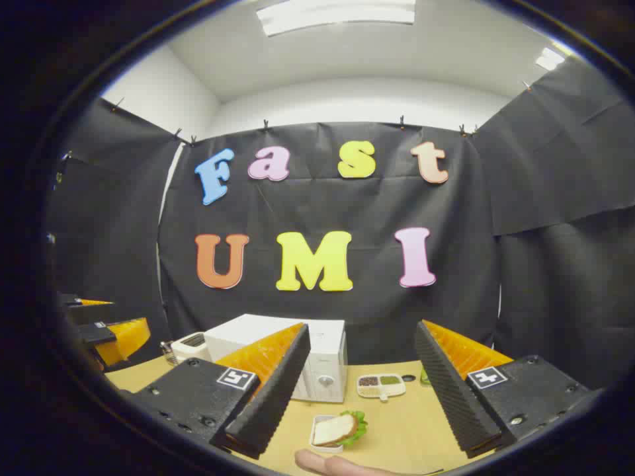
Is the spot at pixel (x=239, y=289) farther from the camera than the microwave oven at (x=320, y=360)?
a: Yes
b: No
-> a
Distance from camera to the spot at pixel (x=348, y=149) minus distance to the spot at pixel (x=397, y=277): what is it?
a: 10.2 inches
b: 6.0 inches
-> b
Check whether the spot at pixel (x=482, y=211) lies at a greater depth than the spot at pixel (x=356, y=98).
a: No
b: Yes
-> a
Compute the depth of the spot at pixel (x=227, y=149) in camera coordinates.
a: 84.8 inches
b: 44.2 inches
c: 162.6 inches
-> b
